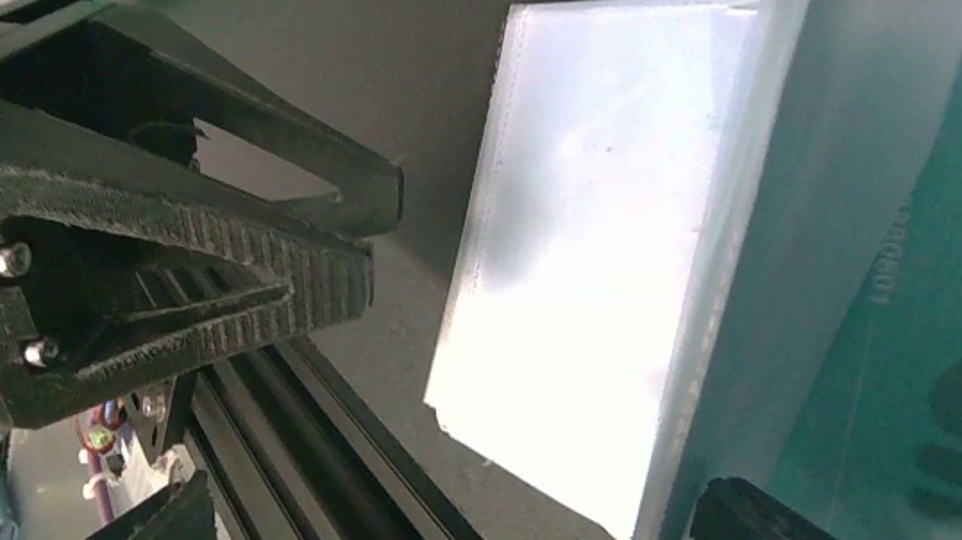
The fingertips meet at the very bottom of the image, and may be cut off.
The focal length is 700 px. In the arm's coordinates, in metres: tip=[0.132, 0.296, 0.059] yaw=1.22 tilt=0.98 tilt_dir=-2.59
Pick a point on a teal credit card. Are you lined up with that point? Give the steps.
Teal credit card: pixel (898, 458)
Going straight down, the gripper lands at: (645, 476)
Error right in the image ≈ 0.040 m
Error up in the image ≈ 0.008 m
Image right, in the arm's axes = (cos(yaw), sin(yaw)) = (cos(1.22), sin(1.22)) = (0.344, 0.939)
Image up, in the arm's axes = (-sin(yaw), cos(yaw)) = (-0.939, 0.344)
Move = error right · image right + error up · image up = 0.040 · (0.344, 0.939) + 0.008 · (-0.939, 0.344) = (0.006, 0.040) m
New position = tip + move = (0.132, 0.296) + (0.006, 0.040) = (0.138, 0.336) m
Length of the move = √(0.006² + 0.040²) = 0.040 m
Lined up (within 0.02 m)? 0.040 ≥ 0.02, so no
